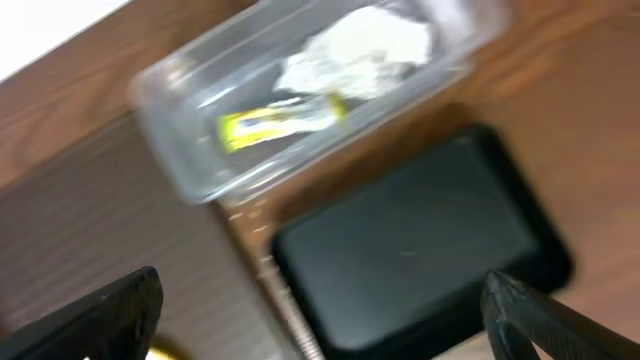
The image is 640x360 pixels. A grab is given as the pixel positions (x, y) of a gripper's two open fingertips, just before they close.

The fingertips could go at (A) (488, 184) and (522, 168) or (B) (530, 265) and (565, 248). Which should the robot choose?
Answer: A

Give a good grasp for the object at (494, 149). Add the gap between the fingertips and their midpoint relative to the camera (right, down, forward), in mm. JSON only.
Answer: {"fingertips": [[500, 212], [545, 201]], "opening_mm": 50, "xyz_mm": [224, 31, 350]}

